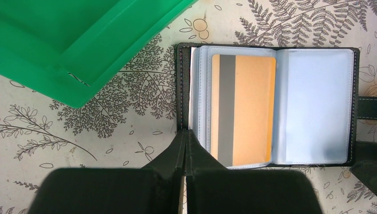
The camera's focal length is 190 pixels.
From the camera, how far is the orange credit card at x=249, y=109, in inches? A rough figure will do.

6 in

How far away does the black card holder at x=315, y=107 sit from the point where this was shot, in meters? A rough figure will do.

0.16 m

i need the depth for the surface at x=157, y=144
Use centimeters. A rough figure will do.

15 cm

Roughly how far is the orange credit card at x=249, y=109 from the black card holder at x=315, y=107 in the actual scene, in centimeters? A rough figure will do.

6 cm

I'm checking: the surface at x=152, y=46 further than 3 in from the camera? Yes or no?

yes

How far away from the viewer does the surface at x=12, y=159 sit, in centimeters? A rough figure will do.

13 cm

